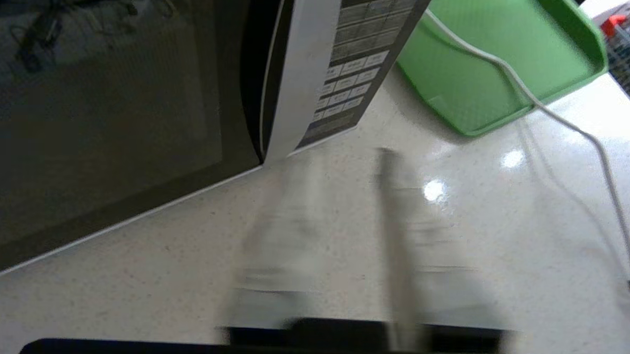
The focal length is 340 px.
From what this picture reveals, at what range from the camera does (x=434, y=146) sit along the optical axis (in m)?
0.431

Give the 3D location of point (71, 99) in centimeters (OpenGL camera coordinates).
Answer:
(-11.0, 3.5, -15.2)

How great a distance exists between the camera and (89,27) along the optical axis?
13.0 cm

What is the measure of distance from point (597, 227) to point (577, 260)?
0.064 meters

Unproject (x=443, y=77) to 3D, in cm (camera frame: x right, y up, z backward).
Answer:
(18.1, 14.1, -47.5)

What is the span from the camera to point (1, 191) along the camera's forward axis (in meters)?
0.174

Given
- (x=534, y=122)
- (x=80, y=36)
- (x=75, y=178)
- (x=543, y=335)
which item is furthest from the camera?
(x=534, y=122)

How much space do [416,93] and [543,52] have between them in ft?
0.867

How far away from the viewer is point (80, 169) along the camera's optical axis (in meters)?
0.192

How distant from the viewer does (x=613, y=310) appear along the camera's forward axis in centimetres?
39.5

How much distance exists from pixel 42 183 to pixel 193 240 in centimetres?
14.4

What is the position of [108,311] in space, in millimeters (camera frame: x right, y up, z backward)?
(-169, -110, -275)

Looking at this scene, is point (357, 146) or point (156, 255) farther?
point (357, 146)

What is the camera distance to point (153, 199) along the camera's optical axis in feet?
0.850

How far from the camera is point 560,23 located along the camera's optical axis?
0.572 metres

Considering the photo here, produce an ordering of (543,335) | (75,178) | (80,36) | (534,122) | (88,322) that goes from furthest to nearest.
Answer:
(534,122), (543,335), (88,322), (75,178), (80,36)

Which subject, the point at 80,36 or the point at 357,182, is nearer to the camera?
the point at 80,36

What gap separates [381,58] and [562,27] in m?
0.508

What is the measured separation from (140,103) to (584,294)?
1.636ft

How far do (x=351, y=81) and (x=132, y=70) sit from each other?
0.534ft

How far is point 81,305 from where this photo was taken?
27.2cm

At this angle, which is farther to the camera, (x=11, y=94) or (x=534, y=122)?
(x=534, y=122)

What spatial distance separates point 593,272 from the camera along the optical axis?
411mm
